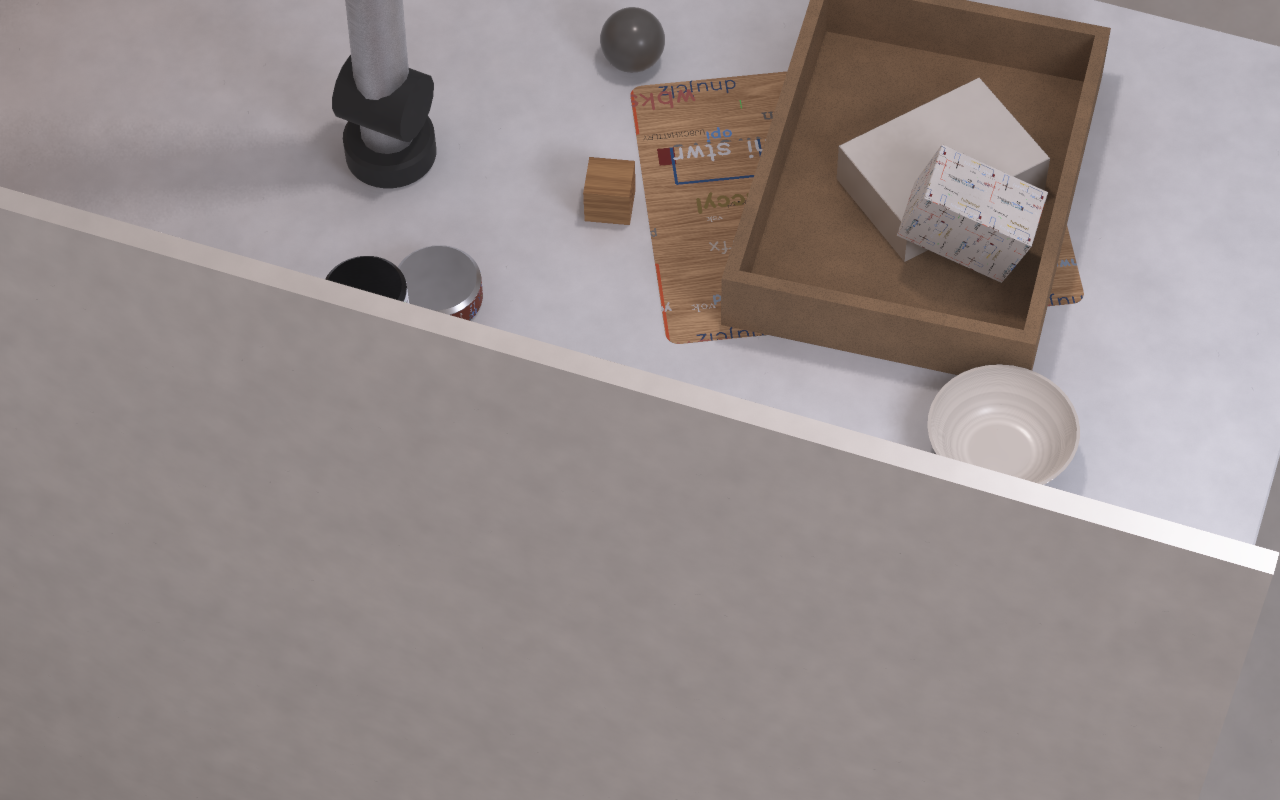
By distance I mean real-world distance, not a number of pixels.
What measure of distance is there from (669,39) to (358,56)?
0.380 meters

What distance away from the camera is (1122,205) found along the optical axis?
283.4 centimetres

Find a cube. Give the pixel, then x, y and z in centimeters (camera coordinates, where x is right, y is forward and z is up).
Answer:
[609, 191], at (-3.0, 279.5, 20.4)

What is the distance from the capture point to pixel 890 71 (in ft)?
9.611

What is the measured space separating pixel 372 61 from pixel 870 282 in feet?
1.723

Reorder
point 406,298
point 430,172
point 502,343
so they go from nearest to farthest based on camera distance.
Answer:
point 502,343 → point 406,298 → point 430,172

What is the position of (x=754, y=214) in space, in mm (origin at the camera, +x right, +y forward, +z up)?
(110, 2739, 178)

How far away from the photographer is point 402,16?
2710 millimetres

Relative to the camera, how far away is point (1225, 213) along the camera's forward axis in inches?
111.27

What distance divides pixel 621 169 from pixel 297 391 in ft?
1.760

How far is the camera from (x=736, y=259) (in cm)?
270.9

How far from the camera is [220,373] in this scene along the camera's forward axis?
2422 mm

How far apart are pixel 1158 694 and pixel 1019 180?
605mm

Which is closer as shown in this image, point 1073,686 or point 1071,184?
point 1073,686

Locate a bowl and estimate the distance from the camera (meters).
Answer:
(1005, 422), 2.687 meters

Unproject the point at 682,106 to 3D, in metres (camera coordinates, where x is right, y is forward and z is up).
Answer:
(0.043, 2.911, 0.299)

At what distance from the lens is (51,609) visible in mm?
2940

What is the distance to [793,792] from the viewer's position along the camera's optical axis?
8.820ft

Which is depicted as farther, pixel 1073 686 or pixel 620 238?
pixel 620 238
